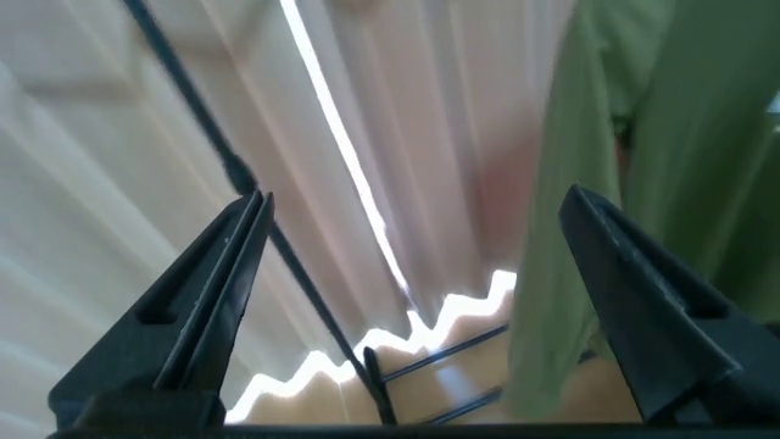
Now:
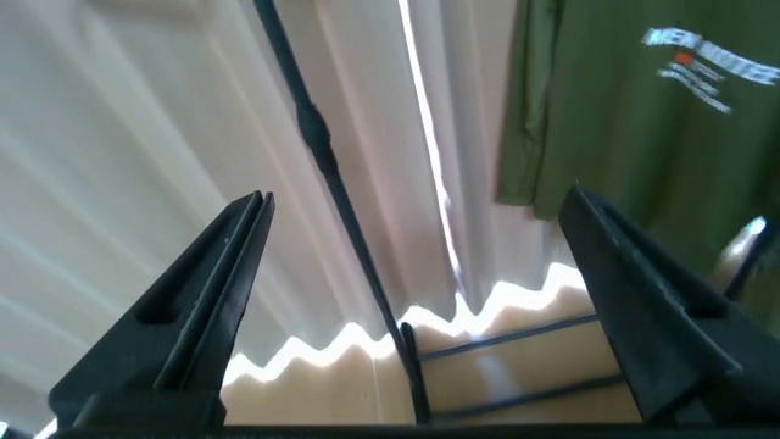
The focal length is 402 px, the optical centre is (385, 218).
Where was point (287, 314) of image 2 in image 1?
[250, 353]
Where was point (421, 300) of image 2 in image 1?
[378, 322]
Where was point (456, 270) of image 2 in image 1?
[405, 289]
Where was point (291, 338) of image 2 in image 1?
[257, 375]
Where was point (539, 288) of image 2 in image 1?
[485, 295]
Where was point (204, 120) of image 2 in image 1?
[144, 179]
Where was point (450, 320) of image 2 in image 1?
[407, 337]
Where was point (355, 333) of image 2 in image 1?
[318, 360]
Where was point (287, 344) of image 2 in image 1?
[252, 381]
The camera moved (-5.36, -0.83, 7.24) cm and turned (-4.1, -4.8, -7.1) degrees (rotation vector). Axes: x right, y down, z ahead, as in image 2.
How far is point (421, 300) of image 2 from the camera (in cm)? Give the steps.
In image 1: (378, 322)
Lens distortion: small
With the camera's turn undone = (378, 322) rotated by (4.1, 4.8, 7.1) degrees = (401, 292)
Disparity in x = 401 - 421 = -20 px
Pixels from centre = 401 - 385 = 16 px
Depth = (focal length * move right - pixels from centre * move ahead) / disparity = (402 * (-5.36) - 16 * 7.24) / (-20) = (-2154.72 - 115.84) / (-20) = -2270.56 / (-20) = 113.5 cm
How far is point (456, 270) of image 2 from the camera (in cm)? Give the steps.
In image 1: (405, 289)
Lens distortion: small
With the camera's turn undone = (405, 289) rotated by (4.1, 4.8, 7.1) degrees = (431, 264)
Disparity in x = 431 - 456 = -25 px
Pixels from centre = 431 - 385 = 46 px
Depth = (focal length * move right - pixels from centre * move ahead) / disparity = (402 * (-5.36) - 46 * 7.24) / (-25) = (-2154.72 - 333.04) / (-25) = -2487.76 / (-25) = 99.5 cm
